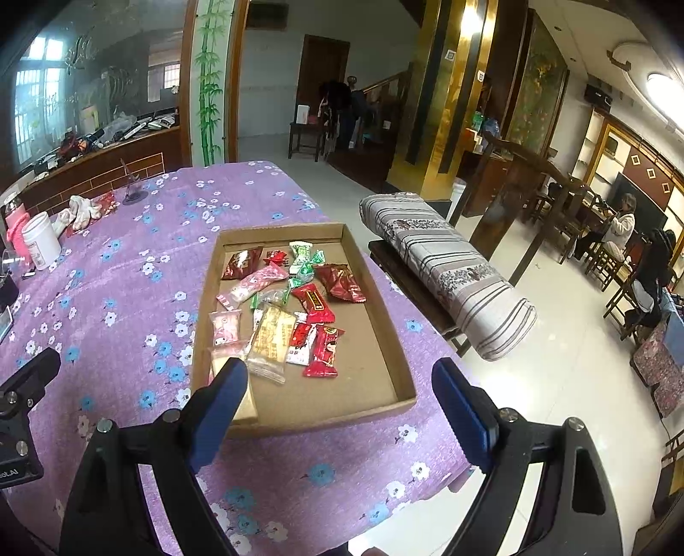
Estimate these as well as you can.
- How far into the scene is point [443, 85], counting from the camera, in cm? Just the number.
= 142.2
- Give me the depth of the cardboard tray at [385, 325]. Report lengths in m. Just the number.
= 0.290
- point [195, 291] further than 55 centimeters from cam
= nope
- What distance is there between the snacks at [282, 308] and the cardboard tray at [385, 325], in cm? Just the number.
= 11.7
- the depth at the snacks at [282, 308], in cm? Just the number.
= 29.2
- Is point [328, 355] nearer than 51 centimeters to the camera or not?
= yep
